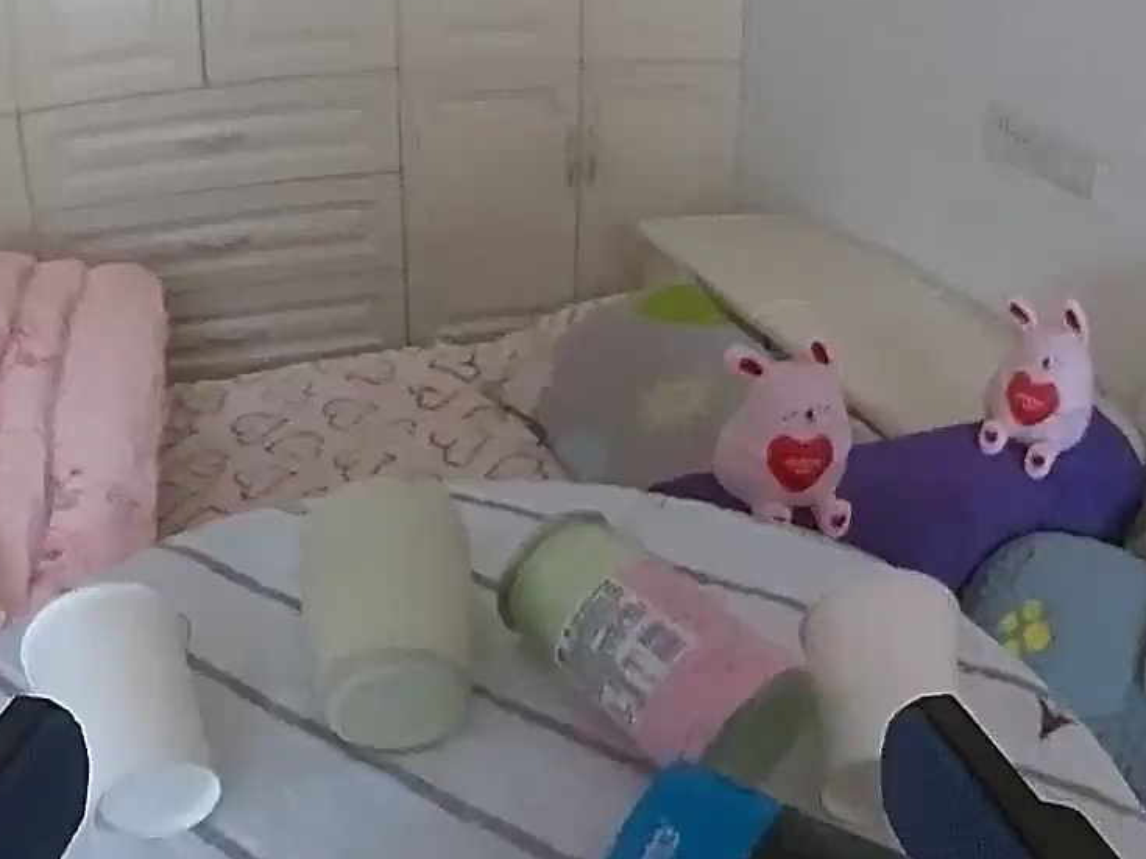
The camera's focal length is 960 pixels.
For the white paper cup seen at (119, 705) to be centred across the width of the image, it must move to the right.
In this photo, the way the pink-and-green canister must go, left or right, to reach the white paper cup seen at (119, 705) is left.
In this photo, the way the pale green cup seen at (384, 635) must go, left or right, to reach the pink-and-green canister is right.
